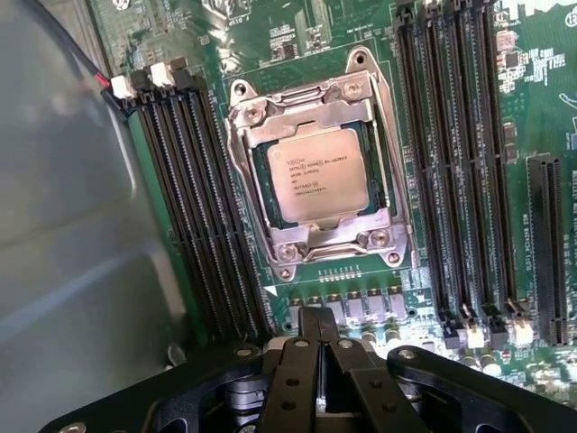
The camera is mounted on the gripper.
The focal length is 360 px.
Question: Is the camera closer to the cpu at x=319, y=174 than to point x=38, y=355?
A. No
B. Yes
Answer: A

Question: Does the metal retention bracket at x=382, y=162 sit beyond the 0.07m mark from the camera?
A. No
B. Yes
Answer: B

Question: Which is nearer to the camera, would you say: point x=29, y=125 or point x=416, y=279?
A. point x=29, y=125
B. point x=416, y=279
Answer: A

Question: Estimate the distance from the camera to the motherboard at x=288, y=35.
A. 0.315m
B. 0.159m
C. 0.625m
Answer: B

